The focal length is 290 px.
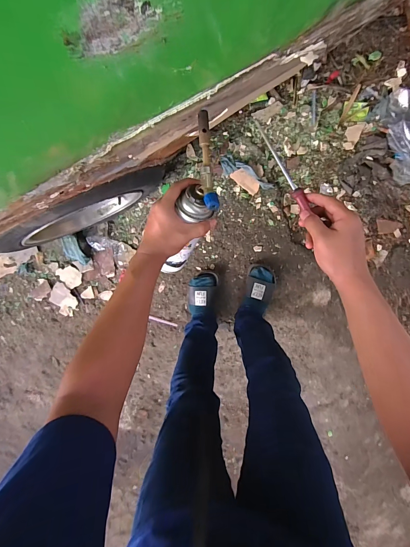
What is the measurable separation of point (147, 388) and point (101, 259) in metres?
0.587

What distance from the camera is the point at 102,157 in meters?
0.425

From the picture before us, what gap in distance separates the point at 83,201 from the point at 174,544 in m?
0.636

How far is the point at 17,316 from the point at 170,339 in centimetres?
62.9

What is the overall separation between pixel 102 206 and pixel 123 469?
129.7cm

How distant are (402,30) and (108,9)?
1047 mm

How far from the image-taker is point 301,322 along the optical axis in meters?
1.105

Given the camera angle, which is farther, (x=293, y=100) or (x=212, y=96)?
(x=293, y=100)

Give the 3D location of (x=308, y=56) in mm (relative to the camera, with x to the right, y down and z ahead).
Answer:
(157, -329, 404)

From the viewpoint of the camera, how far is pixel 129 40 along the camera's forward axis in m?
0.207

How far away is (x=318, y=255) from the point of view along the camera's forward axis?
1.210 ft

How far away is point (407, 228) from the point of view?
960 millimetres

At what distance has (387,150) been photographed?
89.4 centimetres

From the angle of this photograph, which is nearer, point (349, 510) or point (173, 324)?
point (173, 324)

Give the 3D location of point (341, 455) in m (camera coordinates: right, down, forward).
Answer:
(0.591, 0.775, 1.273)

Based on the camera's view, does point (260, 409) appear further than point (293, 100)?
No

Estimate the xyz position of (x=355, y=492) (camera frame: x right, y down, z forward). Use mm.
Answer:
(676, 975, 1333)

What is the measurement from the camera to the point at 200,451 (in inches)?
22.44

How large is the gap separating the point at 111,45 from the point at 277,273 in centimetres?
93.2

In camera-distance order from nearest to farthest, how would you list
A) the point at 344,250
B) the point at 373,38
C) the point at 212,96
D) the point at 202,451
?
the point at 344,250
the point at 212,96
the point at 202,451
the point at 373,38

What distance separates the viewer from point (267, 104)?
91.7 cm

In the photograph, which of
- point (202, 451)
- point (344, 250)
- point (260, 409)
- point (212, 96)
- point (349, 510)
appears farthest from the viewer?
point (349, 510)

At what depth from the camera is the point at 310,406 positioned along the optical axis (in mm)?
1222
